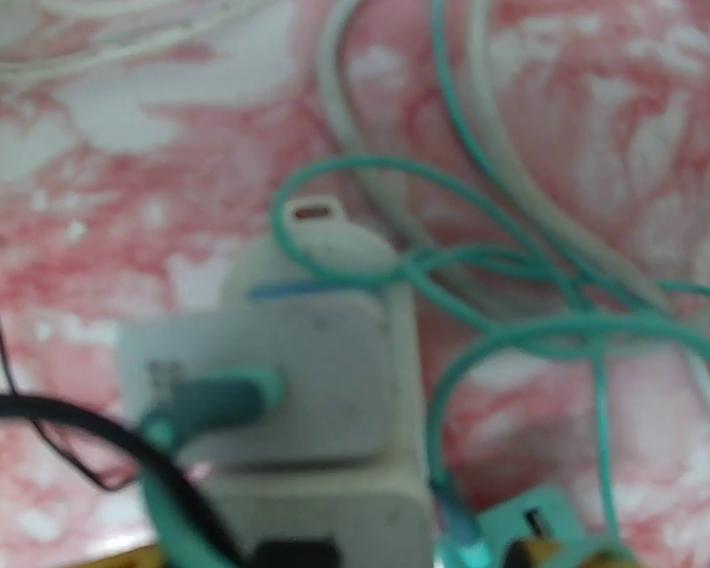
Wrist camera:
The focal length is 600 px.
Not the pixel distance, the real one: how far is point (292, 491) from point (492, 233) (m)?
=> 0.11 m.
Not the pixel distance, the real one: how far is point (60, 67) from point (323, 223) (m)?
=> 0.12 m.
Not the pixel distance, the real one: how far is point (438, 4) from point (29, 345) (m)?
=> 0.18 m.
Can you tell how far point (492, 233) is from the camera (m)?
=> 0.18 m.
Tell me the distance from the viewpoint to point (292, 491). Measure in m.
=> 0.09 m.
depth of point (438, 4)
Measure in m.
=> 0.18 m.
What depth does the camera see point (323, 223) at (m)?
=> 0.16 m.
